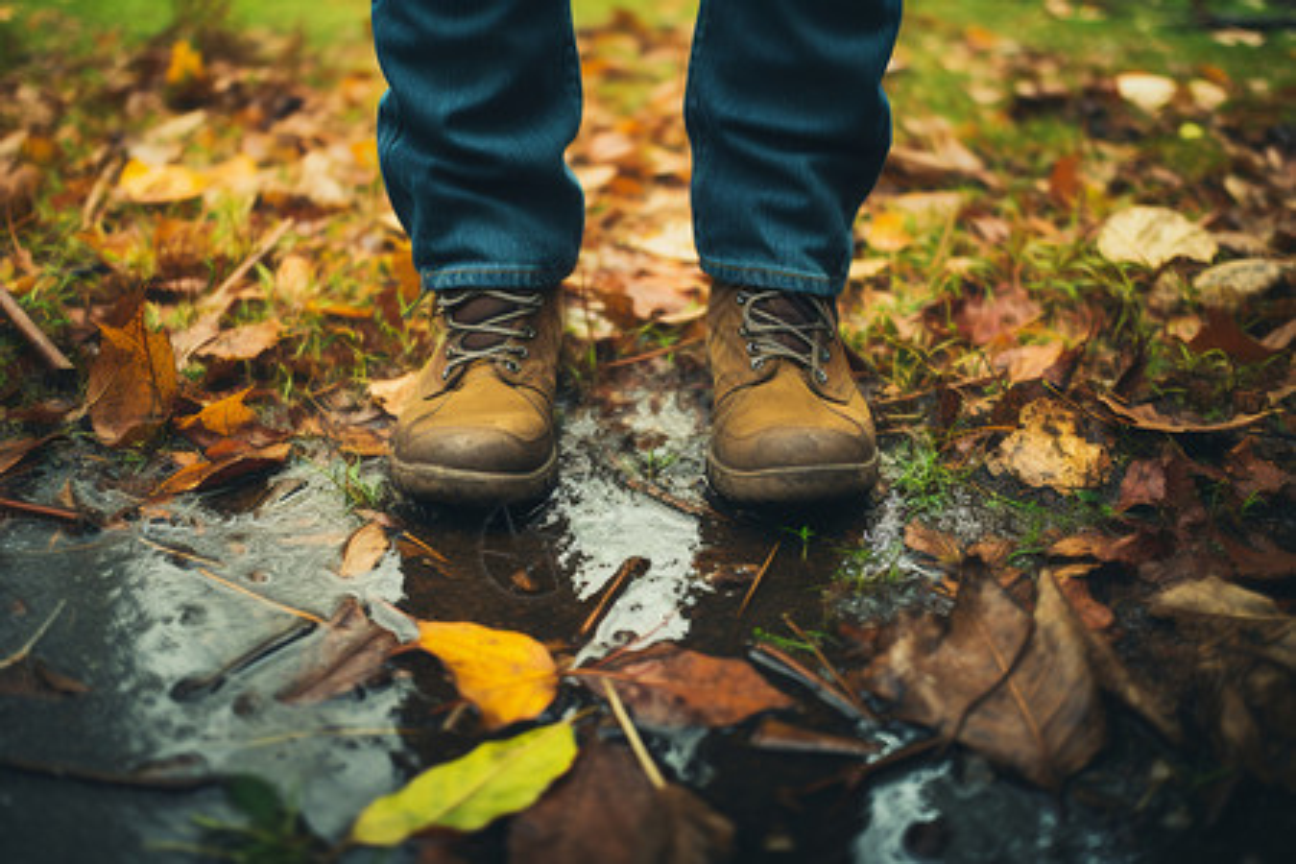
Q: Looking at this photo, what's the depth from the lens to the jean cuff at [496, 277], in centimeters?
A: Approximately 69.9 centimeters
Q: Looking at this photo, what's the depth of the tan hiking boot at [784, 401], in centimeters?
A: Approximately 65.9 centimeters
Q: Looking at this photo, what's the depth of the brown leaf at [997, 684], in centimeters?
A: Approximately 48.6 centimeters
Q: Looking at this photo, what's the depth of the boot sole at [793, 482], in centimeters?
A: Approximately 61.9 centimeters
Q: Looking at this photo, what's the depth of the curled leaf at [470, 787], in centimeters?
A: Approximately 44.6 centimeters
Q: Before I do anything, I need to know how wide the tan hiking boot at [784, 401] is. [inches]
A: Approximately 4.0 inches
